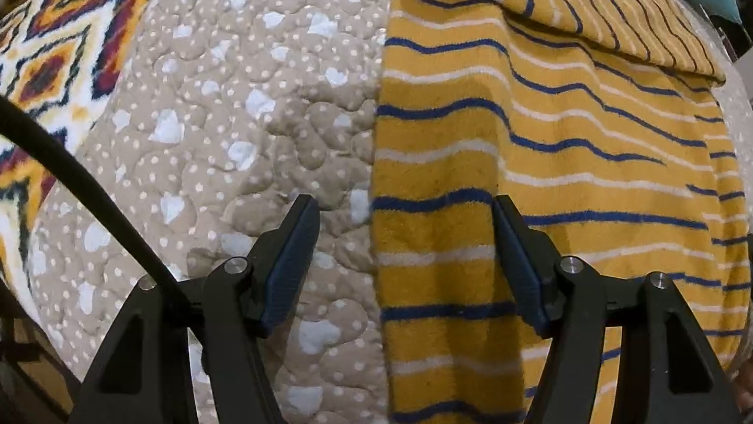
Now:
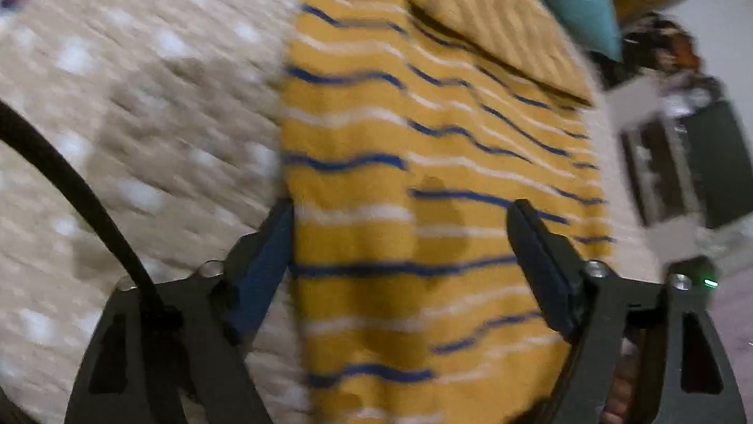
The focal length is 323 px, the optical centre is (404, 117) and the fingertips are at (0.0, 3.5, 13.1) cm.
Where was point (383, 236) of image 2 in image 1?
[470, 275]
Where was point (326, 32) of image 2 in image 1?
[417, 61]
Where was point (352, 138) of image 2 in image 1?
[441, 175]
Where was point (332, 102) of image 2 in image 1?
[422, 138]
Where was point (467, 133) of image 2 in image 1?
[587, 144]
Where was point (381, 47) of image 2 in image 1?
[475, 68]
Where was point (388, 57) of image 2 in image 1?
[482, 79]
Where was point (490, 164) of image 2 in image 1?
[615, 174]
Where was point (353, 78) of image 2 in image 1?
[445, 108]
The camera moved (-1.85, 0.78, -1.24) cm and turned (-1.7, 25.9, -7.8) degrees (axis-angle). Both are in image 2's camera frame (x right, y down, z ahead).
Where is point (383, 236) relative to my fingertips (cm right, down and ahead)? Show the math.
Match in image 1: (470, 275)
Lens distortion: too large to triangulate
Depth ≈ 11.5 cm
Right of the camera ≈ -0.8 cm
Down from the camera ≈ 4.4 cm
From the fingertips = (right, down, depth) − fingertips = (-0.8, 4.4, 11.5) − (0.0, 3.5, 13.1) = (-0.8, 0.9, -1.6) cm
Between the fingers? yes
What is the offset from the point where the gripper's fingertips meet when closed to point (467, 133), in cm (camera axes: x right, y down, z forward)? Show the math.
Match in image 1: (587, 144)
Lens distortion: too large to triangulate
Depth ≈ 19.2 cm
Right of the camera = (x − centre x) × depth / focal length = (467 − 404) × 19.2 / 323 = 3.7 cm
Down from the camera = (y − centre y) × depth / focal length = (133 − 117) × 19.2 / 323 = 1.0 cm
From the fingertips = (right, down, depth) − fingertips = (3.7, 1.0, 19.2) − (0.0, 3.5, 13.1) = (3.7, -2.5, 6.1) cm
Between the fingers? no
